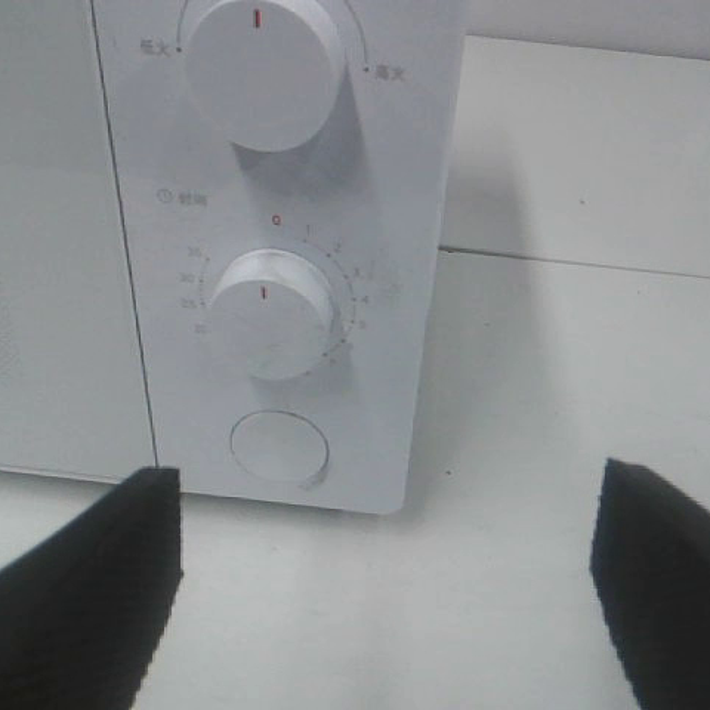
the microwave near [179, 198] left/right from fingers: left: 5.9 cm
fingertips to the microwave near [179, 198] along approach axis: 11.7 cm
